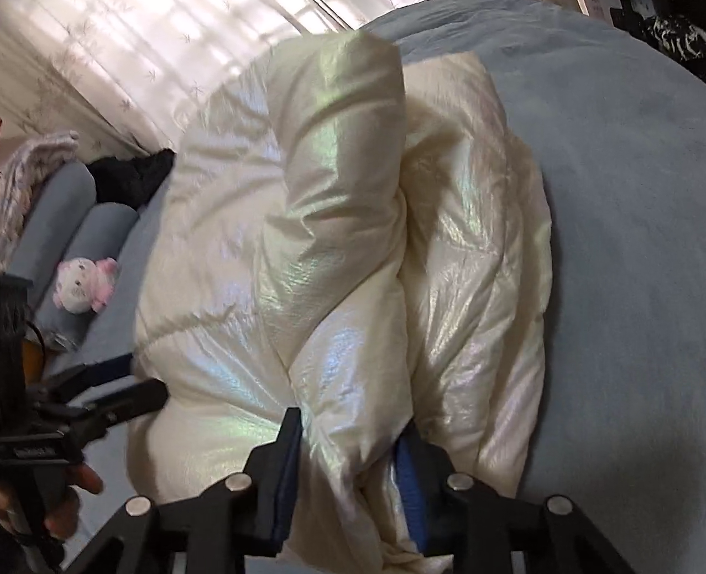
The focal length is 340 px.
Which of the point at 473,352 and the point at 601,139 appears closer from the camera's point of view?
the point at 473,352

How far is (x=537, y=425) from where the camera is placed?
0.137 m

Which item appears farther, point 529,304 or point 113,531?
point 529,304

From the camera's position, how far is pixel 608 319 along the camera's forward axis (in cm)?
14.3

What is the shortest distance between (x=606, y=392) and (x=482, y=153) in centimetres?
12.9

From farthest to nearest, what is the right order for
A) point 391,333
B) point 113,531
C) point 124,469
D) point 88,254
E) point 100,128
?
1. point 100,128
2. point 88,254
3. point 124,469
4. point 391,333
5. point 113,531

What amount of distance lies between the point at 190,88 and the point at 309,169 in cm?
144.5

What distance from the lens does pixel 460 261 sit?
0.126 meters

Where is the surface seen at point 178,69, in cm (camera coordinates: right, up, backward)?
(-69.4, 92.1, -104.5)

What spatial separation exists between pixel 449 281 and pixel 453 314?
14 millimetres

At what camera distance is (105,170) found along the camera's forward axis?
112.1 centimetres

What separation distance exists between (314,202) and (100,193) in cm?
150.0

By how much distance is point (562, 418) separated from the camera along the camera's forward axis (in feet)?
0.433

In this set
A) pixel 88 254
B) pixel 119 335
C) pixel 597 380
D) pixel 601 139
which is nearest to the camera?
pixel 597 380

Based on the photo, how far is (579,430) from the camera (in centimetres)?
12.4

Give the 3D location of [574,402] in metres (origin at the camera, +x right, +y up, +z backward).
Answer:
(0.109, -0.053, -0.133)

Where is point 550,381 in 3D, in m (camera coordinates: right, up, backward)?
(0.100, -0.045, -0.145)

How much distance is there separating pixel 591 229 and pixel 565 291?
5.2 centimetres

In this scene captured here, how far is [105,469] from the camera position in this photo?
317mm

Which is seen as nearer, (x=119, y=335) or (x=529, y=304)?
(x=529, y=304)

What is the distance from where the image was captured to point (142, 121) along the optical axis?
3.919 ft

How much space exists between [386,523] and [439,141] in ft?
0.534

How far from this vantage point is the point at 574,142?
0.725 feet
